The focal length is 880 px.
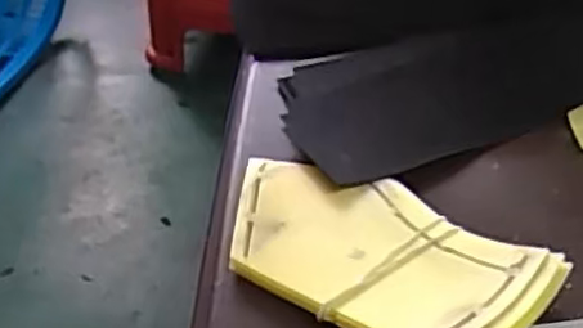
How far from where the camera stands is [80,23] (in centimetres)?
197.5

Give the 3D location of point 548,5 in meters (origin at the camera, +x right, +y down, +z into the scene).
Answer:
(0.143, -0.089, 0.483)

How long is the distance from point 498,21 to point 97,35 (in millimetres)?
1565

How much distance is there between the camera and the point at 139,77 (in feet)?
6.114

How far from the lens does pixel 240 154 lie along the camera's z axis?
43.1cm

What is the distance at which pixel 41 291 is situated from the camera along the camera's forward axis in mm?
1443

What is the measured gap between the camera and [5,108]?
1.736 m

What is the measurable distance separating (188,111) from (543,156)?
1411mm

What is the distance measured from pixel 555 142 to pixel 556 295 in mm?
114

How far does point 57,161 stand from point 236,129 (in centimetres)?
126.7

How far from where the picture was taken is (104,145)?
5.439 ft

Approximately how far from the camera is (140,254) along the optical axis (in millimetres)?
1477

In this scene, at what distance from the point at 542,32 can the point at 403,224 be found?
17.8cm

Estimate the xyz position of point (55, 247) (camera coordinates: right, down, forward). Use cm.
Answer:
(-38.3, 14.0, 150.3)

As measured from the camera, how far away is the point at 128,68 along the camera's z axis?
74.12 inches

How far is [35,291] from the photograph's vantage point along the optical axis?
1443mm

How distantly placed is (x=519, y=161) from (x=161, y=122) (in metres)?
1.454

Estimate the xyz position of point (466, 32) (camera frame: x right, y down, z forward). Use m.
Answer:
(0.100, -0.075, 0.498)

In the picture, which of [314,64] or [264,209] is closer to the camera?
[264,209]
